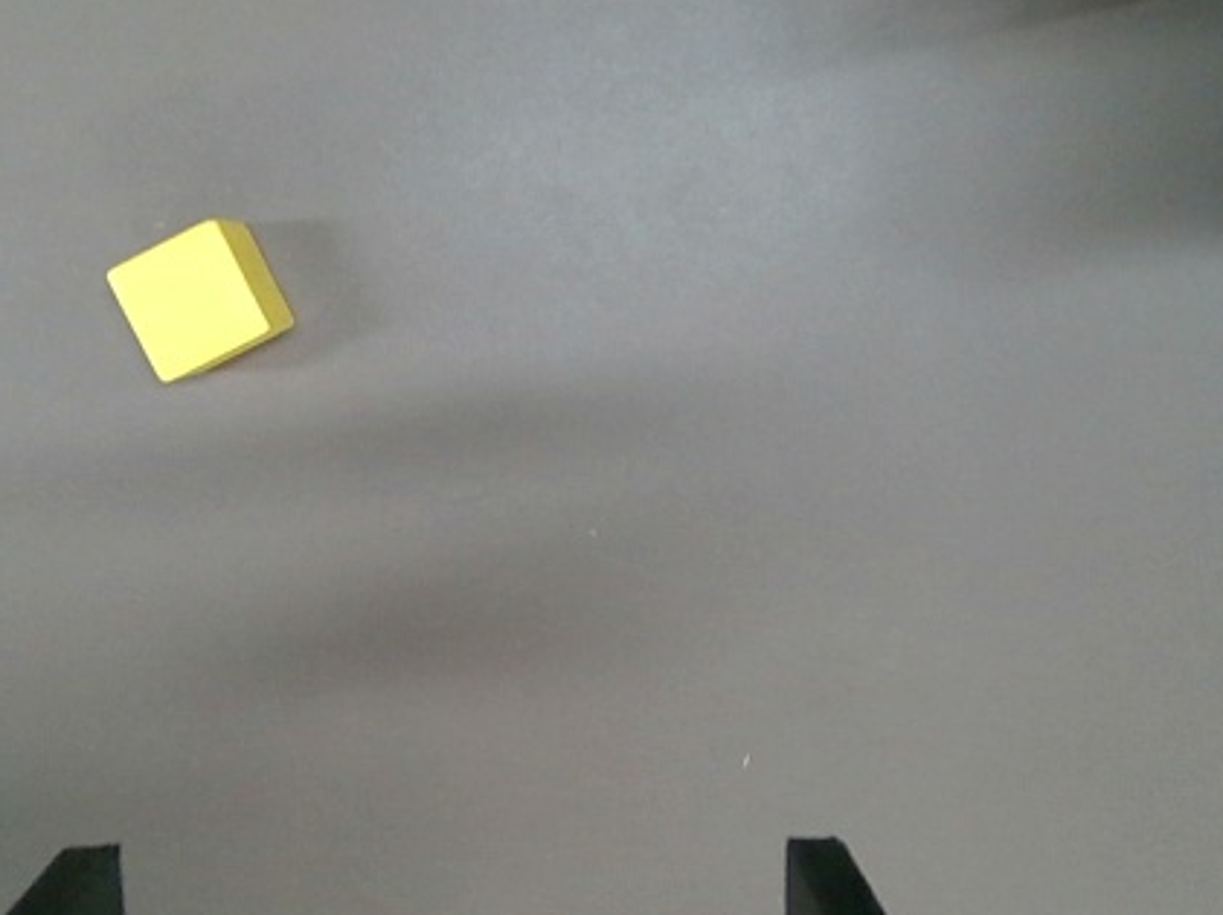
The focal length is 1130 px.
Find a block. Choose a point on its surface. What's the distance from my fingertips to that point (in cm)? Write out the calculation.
Where the fingertips would meet: at (456, 861), depth ≈ 16.4 cm
Block: at (196, 294), depth ≈ 43.9 cm
Ahead = object depth - fingertip depth = 43.9 - 16.4 = 27.5 cm
Right of the fingertips ≈ -12.0 cm
Down from the fingertips ≈ -12.1 cm
Distance = sqrt(ahead^2 + right^2 + down^2) = sqrt(27.5^2 + (-12.0)^2 + (-12.1)^2) = 32.4 cm
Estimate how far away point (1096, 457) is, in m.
0.487
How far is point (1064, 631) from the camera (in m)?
0.500
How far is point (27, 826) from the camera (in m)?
0.531
